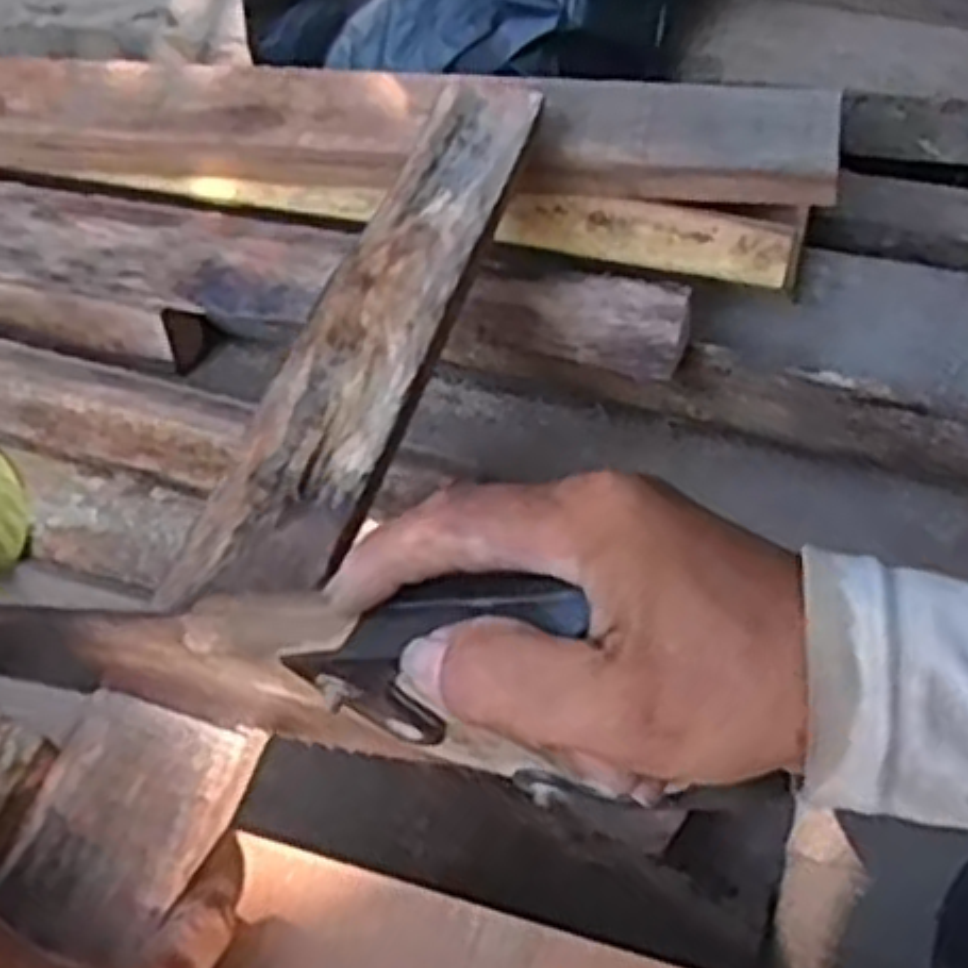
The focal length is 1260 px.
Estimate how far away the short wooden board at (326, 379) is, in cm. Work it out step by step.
Edge pixels: (516, 86), (239, 593)
Actual size ≈ 28.0 cm
Size in the image = √((516 − 239)² + (593 − 86)²) = 578 px
Depth = focal length × actual size / size in the image = 1260 × 28.0 / 578 = 61.0 cm
